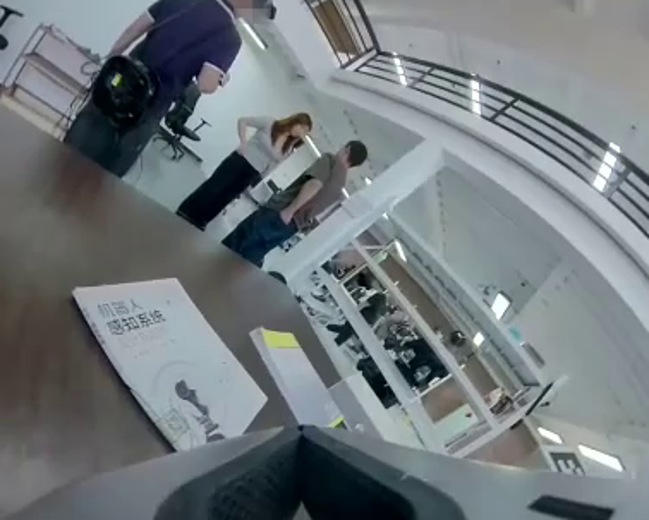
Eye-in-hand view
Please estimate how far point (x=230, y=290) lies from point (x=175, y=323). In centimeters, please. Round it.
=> 26 centimeters
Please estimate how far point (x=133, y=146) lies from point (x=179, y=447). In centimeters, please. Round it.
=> 134 centimeters
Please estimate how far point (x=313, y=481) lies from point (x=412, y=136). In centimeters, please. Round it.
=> 342 centimeters
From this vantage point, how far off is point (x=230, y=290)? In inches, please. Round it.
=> 24 inches
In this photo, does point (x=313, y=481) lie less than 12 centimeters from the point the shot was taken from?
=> yes
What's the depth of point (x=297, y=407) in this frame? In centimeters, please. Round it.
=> 46 centimeters
